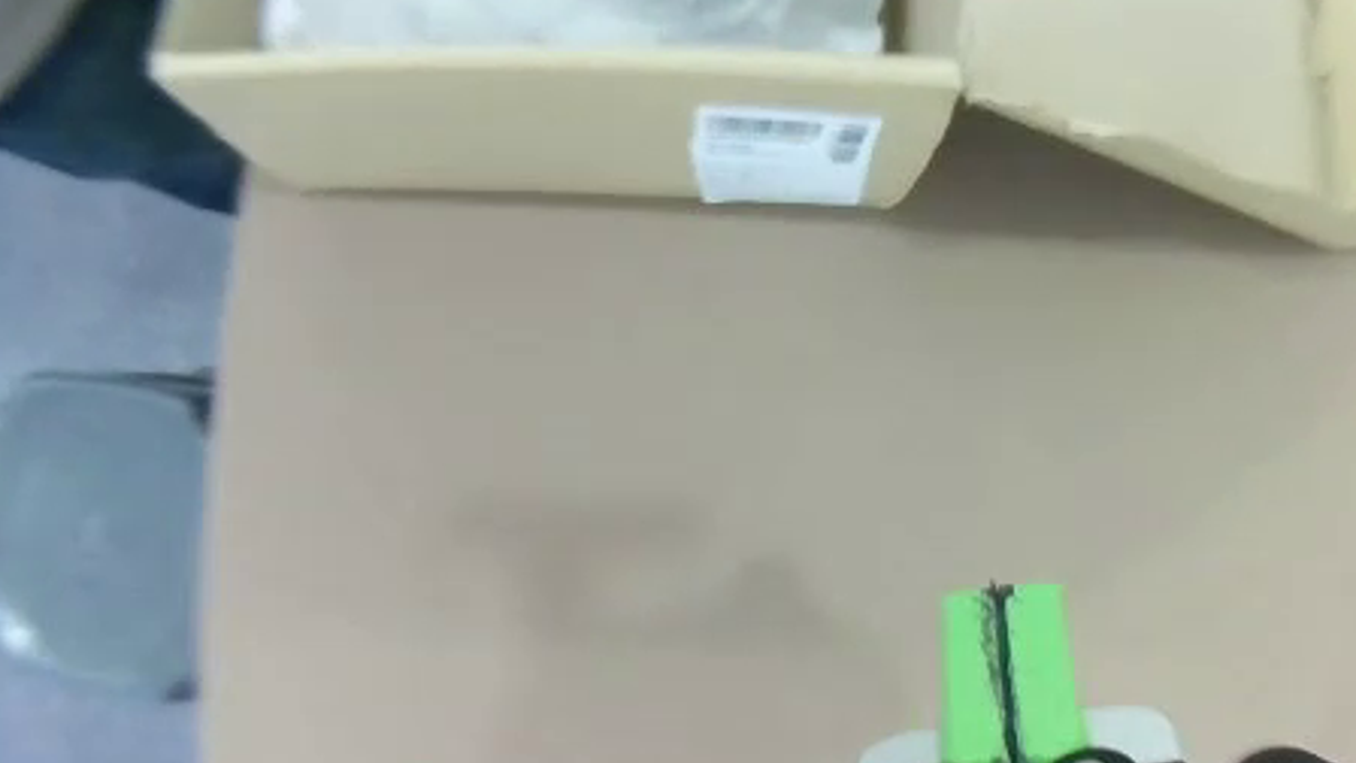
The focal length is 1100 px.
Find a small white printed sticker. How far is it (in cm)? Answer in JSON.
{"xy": [776, 155], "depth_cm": 30.8}
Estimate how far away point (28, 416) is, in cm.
78.1
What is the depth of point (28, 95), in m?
0.529
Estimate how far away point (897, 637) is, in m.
0.366
